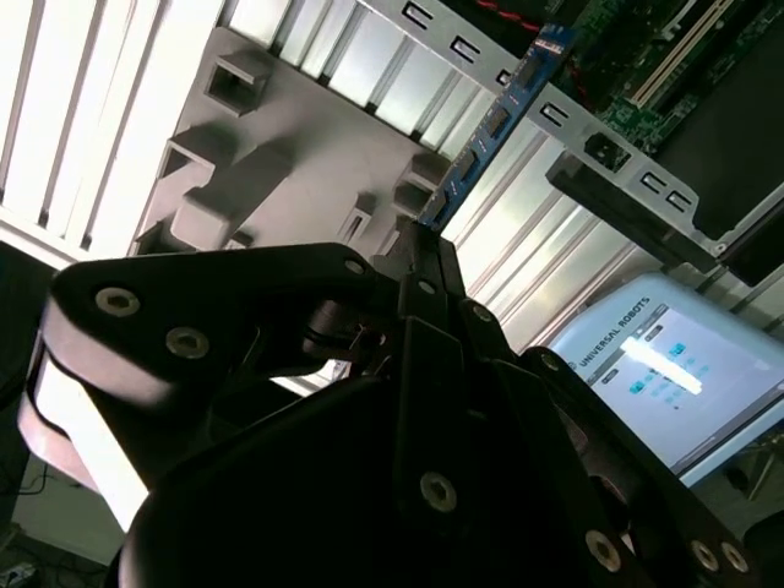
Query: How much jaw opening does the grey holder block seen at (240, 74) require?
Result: 0.037 m
